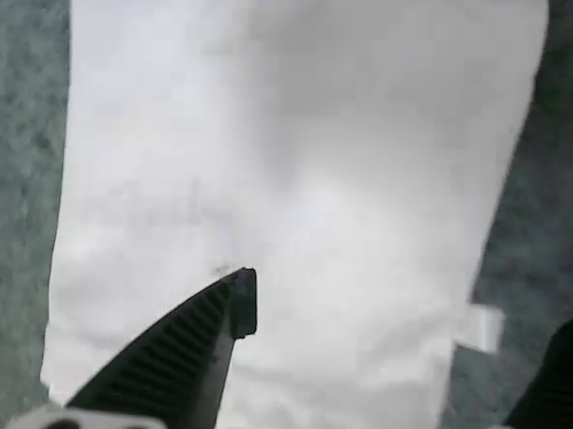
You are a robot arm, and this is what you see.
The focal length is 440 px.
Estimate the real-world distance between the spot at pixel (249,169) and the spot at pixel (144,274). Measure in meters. 0.066 m
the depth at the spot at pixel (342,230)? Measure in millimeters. 171 mm
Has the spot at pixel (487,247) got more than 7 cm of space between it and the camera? yes
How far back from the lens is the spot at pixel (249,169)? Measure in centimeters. 17.0 cm
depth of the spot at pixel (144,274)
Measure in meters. 0.189 m
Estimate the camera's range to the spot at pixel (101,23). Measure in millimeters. 162 mm
